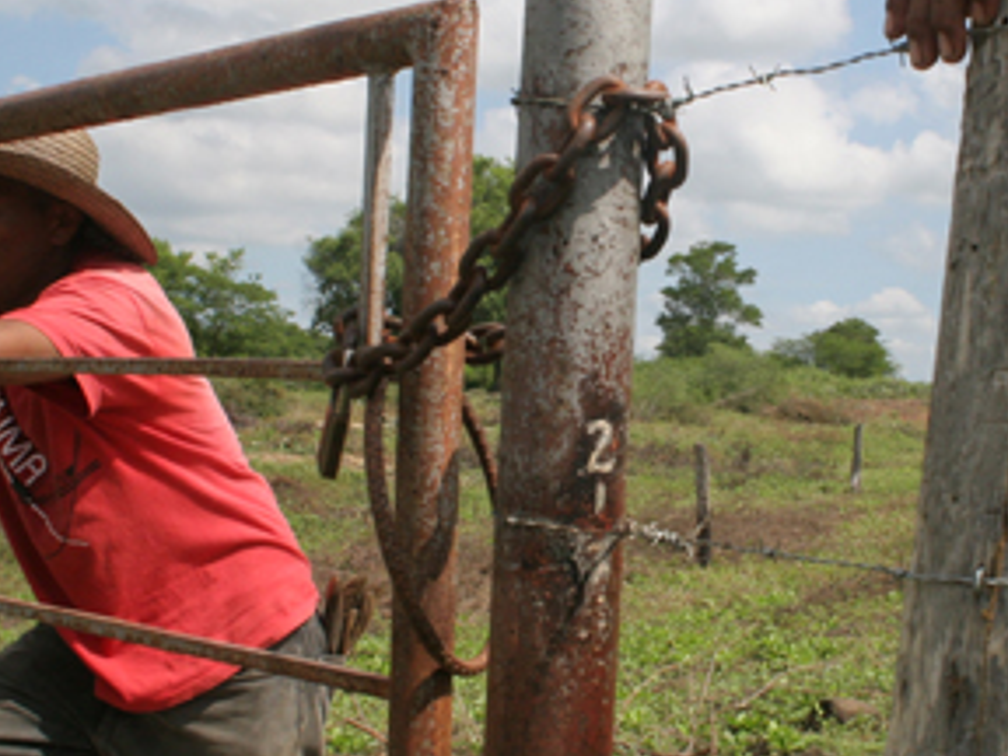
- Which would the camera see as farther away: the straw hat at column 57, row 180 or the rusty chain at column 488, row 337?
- the straw hat
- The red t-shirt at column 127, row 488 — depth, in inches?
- 88 in
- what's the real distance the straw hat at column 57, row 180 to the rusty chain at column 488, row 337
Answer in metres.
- 0.94 m
